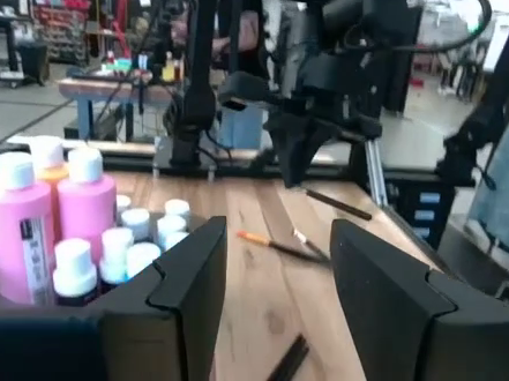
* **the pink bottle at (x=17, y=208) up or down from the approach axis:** down
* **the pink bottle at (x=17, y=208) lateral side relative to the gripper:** left
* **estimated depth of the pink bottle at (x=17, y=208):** 29 centimetres
